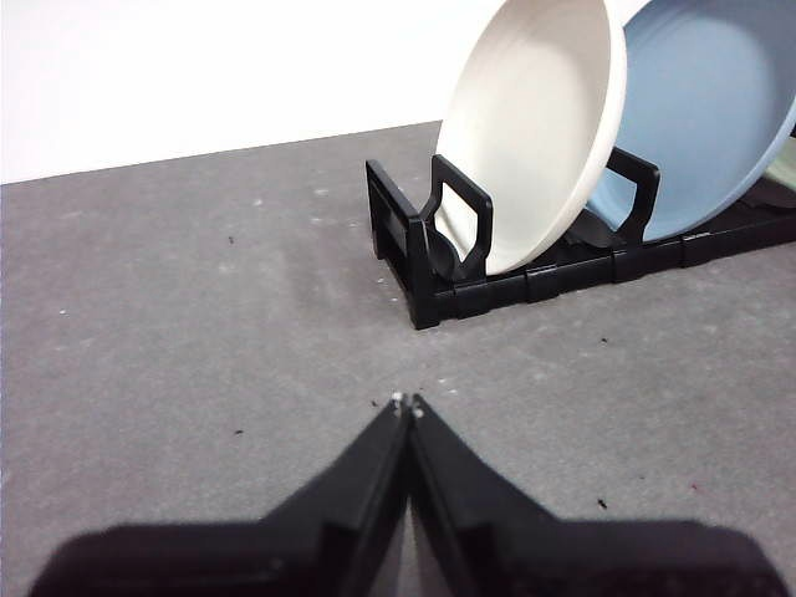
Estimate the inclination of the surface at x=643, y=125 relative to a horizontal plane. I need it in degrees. 64 deg
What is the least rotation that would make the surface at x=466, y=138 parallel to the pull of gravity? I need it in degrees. 36 deg
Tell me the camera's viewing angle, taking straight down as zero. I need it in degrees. 58 deg
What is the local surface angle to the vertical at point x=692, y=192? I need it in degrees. 39 deg
